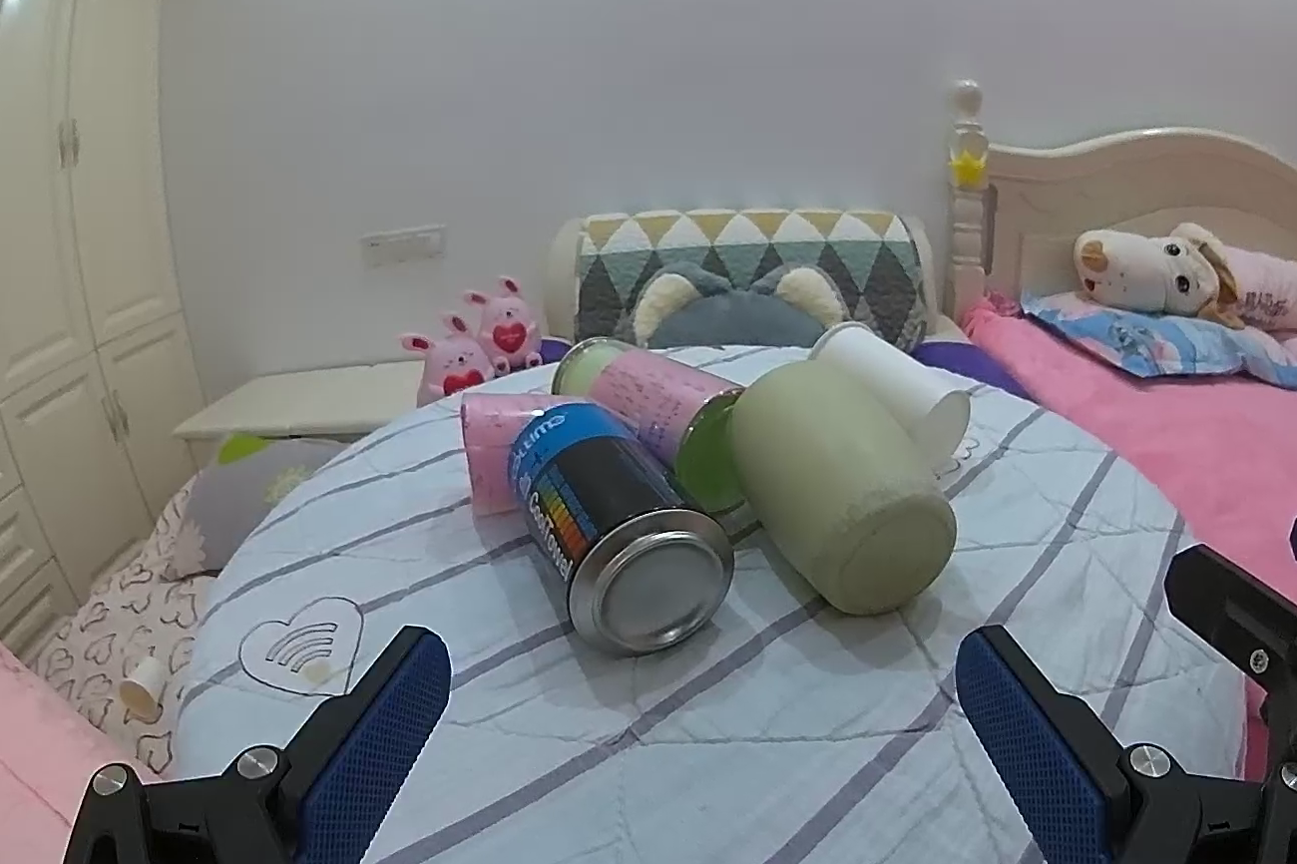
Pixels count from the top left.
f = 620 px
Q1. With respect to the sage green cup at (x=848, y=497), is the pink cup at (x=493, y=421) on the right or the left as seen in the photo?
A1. left

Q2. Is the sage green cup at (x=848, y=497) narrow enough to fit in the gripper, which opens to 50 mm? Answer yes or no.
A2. no

